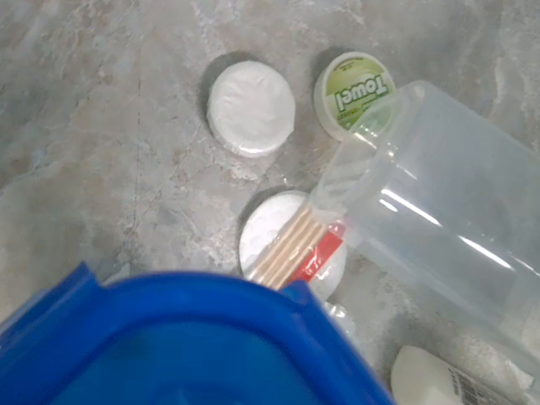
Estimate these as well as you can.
Which of the point at (x=313, y=250) or the point at (x=13, y=271) is the shorter distance from the camera? Reply in plain English. Answer: Closer: the point at (x=13, y=271)
closer one? the point at (x=519, y=119) / the round white packet at pixel (x=252, y=109)
Reply in plain English. Answer: It's the round white packet at pixel (x=252, y=109).
Camera-to-point at (x=305, y=215) range? Reply in plain English. Answer: It's about 237 millimetres away.
I'd like to know which is nearer the camera: the point at (x=400, y=81) or the point at (x=49, y=25). Reply in plain English. Answer: The point at (x=49, y=25).
Estimate the camera's range to the point at (x=134, y=54). Reply in plain English. Answer: I'd estimate 212 millimetres.
Not the pixel distance, the real one: how far is the point at (x=305, y=215) from the round white packet at pixel (x=252, y=109)? Reply in plain English. Answer: About 59 millimetres, straight-line.
